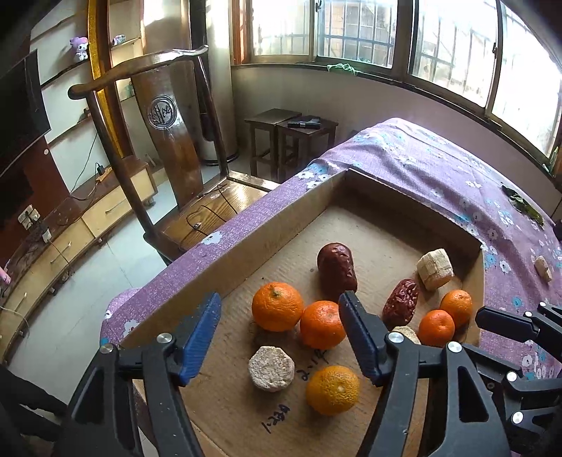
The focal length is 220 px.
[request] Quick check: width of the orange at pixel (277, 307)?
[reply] 35 mm
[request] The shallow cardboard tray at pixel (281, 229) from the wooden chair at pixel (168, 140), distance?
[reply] 527 mm
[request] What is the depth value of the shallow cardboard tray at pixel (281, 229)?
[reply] 200 mm
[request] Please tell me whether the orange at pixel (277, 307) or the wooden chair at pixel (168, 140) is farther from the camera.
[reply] The wooden chair
